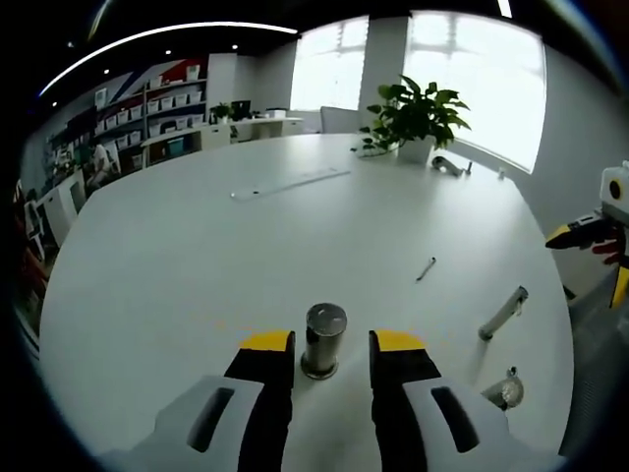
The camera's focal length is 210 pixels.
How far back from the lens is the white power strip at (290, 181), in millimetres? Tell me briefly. 408mm or so.
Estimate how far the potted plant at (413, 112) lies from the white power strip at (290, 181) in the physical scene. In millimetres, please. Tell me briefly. I'd say 582mm.
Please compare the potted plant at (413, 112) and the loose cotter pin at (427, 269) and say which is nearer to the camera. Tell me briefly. The loose cotter pin is closer.
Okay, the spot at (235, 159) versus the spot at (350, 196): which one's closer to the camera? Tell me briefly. The closer one is the spot at (350, 196).
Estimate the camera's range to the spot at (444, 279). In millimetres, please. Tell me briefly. That's 211mm.
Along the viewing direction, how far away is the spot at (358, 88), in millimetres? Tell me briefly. 2496mm from the camera.
